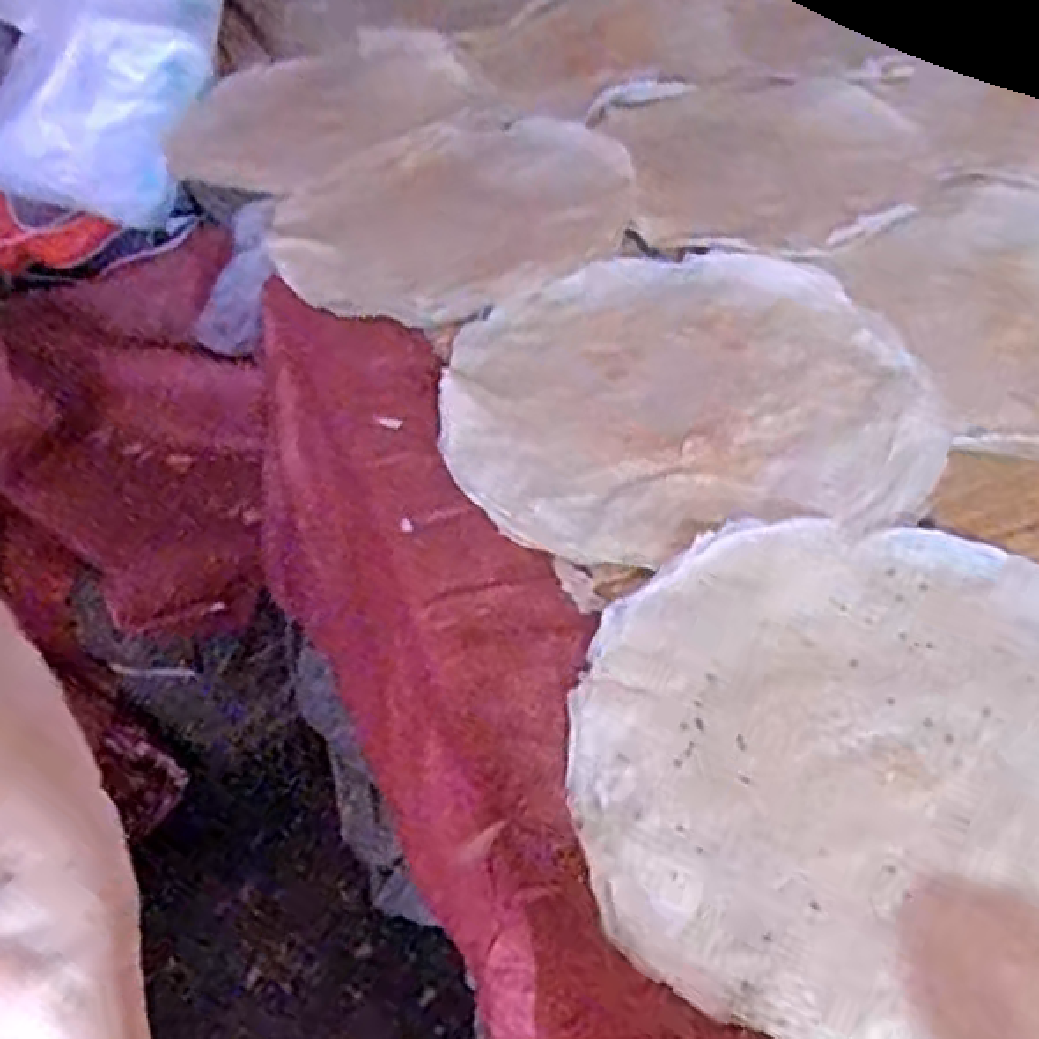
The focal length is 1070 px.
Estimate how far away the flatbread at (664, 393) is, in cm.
80.9
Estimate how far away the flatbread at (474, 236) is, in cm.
103.7
